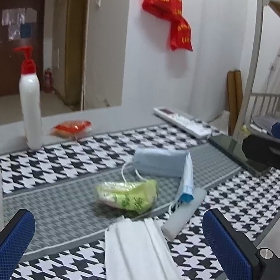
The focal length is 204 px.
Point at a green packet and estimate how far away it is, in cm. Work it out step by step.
Location: (127, 195)
Opposite edges: (97, 199), (157, 195)
Apparent size = √((157 - 97)² + (199 - 195)²) = 60 px
True size ≈ 7.7 cm
Distance from the camera = focal length × true size / apparent size = 204 × 7.7 / 60 = 26.2 cm
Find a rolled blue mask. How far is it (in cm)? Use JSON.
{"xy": [159, 162], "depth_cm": 32.4}
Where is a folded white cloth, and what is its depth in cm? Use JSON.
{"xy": [142, 268], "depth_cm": 17.7}
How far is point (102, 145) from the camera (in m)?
0.416
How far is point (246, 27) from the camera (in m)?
1.742
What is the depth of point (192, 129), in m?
0.480
